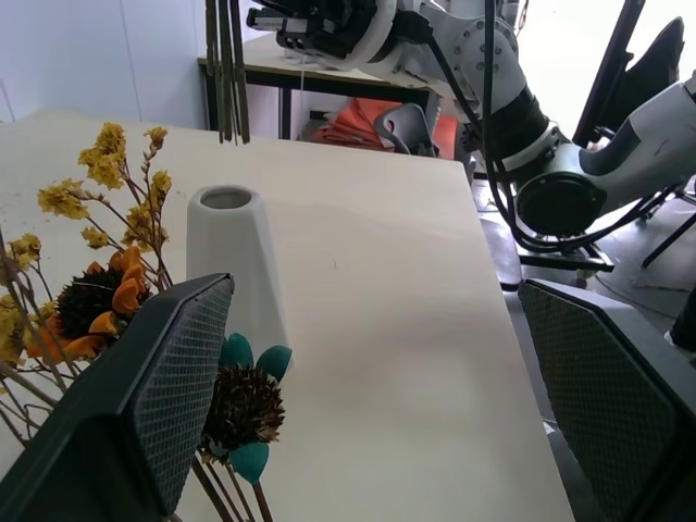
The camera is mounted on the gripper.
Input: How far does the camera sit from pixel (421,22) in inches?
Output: 11.7 in.
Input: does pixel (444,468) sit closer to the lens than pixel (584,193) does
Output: Yes.
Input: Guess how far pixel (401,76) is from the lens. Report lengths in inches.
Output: 13.5 in.
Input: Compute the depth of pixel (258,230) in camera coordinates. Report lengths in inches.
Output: 10.3 in.
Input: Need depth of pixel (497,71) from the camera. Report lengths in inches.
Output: 12.6 in.
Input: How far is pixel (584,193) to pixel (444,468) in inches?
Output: 9.6 in.
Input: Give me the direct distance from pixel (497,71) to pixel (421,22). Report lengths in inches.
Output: 2.7 in.
